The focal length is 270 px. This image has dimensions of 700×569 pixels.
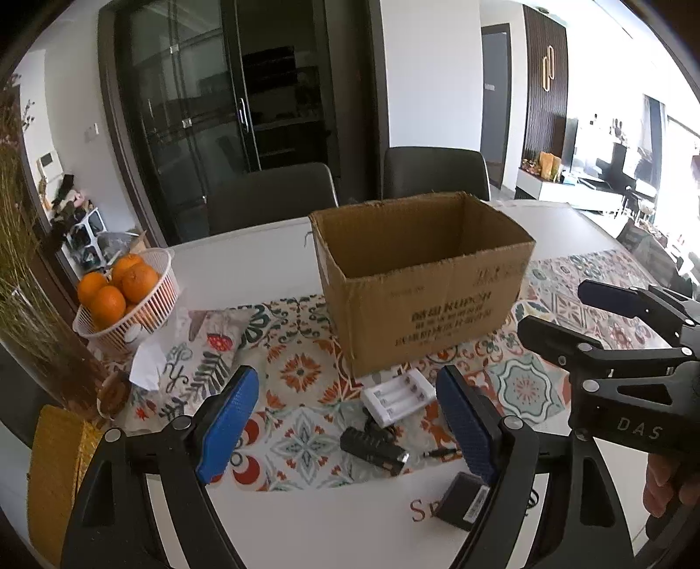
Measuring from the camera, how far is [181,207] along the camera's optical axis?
1.40m

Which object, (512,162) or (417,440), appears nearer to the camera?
(417,440)

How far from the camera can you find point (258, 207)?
0.66 metres

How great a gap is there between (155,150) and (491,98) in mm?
3835

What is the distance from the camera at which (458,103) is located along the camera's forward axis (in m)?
1.13

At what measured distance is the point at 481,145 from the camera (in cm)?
299.0

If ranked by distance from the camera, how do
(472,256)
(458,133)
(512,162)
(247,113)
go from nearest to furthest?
(472,256) < (247,113) < (458,133) < (512,162)

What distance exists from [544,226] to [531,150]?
7.920 feet

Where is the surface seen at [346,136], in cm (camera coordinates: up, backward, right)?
(97.3, -141.6, -0.5)

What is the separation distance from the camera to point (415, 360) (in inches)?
12.88

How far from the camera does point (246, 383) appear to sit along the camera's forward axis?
0.10 m

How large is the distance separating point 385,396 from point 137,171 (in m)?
1.78

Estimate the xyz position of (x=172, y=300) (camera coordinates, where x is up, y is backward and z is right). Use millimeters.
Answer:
(-4, -428, -327)

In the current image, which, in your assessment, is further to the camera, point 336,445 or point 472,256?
point 336,445

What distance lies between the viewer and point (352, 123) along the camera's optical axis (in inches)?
53.49

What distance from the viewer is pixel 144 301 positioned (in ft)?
1.13

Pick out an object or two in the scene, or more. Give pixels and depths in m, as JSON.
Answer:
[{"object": "black adapter", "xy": [464, 503], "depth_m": 0.172}, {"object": "open cardboard box", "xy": [419, 281], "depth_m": 0.229}, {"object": "white battery charger", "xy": [397, 396], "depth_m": 0.278}]

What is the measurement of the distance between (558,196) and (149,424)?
3.13m
